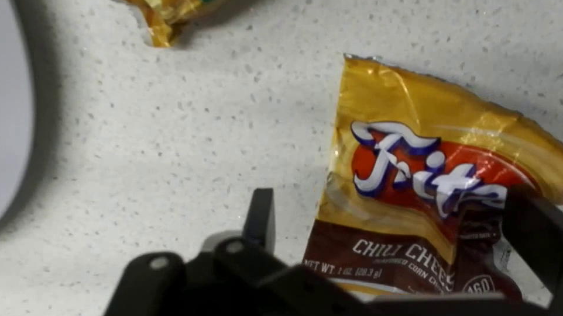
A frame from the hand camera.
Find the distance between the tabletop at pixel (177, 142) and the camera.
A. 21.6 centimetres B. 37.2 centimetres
A
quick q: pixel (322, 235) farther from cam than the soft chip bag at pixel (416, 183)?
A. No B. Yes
B
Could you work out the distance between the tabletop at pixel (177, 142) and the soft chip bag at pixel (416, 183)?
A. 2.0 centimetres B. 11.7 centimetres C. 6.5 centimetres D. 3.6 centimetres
B
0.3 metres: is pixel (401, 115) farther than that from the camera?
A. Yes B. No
B
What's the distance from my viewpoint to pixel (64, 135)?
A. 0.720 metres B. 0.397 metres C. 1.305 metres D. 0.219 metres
D
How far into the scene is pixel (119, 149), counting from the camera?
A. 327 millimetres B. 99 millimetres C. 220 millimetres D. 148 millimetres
C
